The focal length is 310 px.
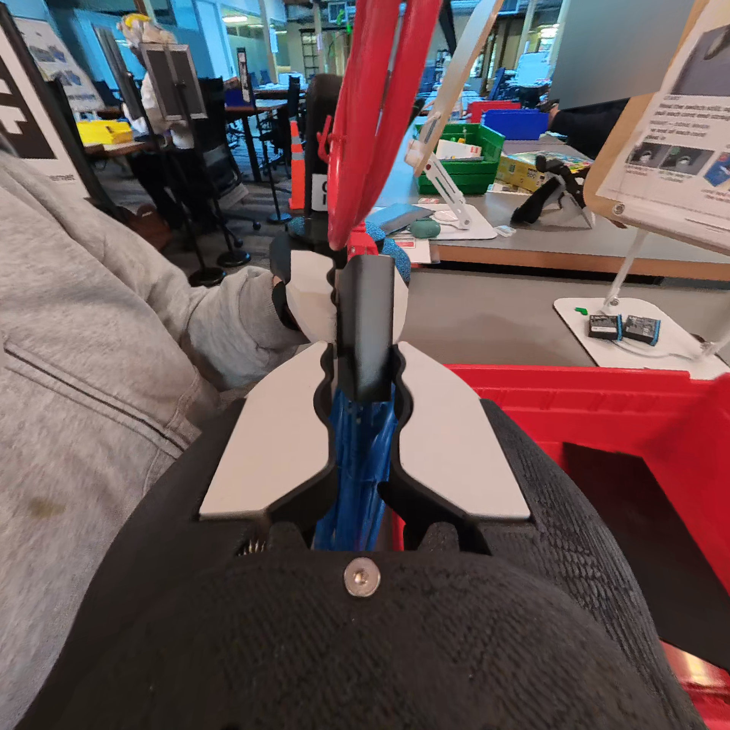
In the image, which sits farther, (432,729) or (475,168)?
(475,168)

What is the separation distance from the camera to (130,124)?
2.070 metres

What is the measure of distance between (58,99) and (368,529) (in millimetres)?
1926

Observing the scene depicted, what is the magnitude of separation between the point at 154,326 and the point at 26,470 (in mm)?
136

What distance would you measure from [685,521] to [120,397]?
473 millimetres

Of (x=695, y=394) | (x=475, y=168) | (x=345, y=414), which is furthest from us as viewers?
(x=475, y=168)

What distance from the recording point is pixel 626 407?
0.978ft

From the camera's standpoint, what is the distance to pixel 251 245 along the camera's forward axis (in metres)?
2.531

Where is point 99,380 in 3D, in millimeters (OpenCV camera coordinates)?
(-174, 10, 201)

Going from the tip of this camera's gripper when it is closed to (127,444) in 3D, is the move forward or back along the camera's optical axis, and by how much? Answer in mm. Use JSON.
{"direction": "forward", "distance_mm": 55}

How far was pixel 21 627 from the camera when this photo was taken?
13.9cm

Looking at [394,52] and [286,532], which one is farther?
[394,52]

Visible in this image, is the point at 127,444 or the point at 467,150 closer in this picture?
the point at 127,444

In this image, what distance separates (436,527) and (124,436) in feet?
0.727

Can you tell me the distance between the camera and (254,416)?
0.286 ft

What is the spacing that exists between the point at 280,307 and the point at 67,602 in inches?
7.52

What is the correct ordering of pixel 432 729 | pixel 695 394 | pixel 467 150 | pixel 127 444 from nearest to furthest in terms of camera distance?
pixel 432 729 < pixel 127 444 < pixel 695 394 < pixel 467 150

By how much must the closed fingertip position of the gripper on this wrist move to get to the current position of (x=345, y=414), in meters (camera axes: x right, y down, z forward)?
(-0.008, 0.031, -0.001)

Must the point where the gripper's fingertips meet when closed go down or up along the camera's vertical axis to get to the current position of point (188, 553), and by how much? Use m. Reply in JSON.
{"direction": "down", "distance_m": 0.043}

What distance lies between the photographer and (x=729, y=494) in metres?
0.261

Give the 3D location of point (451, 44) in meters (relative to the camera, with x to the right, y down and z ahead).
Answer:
(0.448, -1.661, 1.588)

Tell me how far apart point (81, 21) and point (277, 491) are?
782.3 centimetres

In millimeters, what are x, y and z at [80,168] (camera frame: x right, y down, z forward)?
(-581, -402, 626)

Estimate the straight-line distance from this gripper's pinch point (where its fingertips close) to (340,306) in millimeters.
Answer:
24

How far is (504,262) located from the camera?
60.3cm

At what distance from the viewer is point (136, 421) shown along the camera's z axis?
0.682 ft

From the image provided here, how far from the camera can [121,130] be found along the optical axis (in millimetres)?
2009
